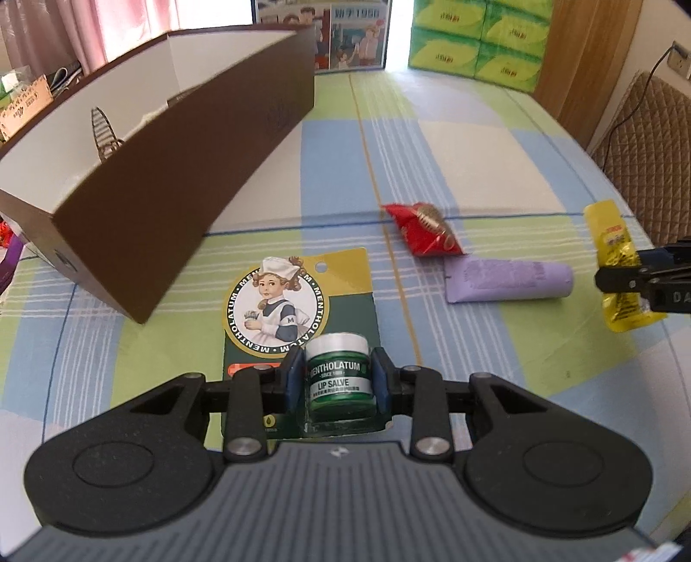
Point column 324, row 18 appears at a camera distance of 38.0 cm.
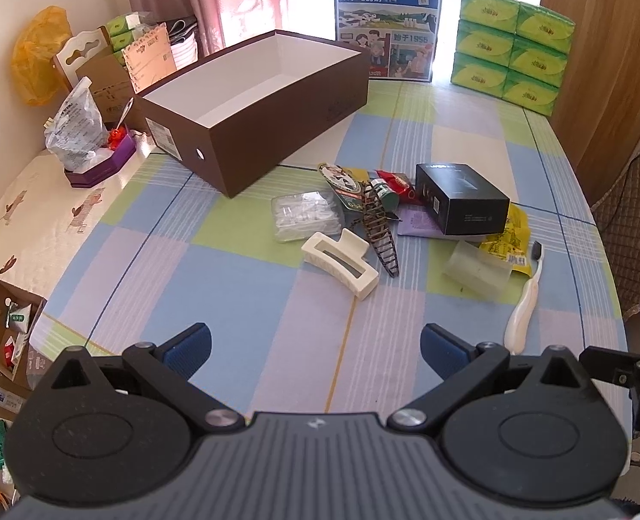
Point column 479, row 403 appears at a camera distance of 6.2 cm.
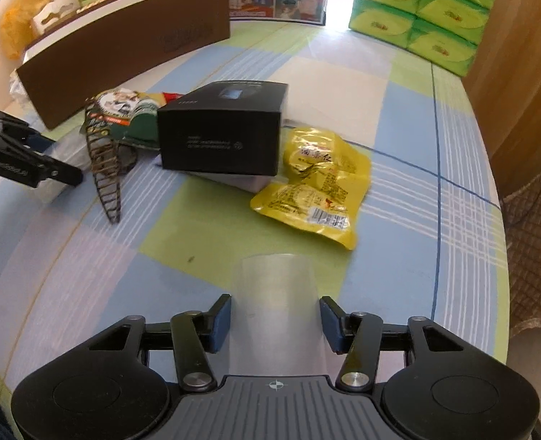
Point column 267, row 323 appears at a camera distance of 10.8 cm.
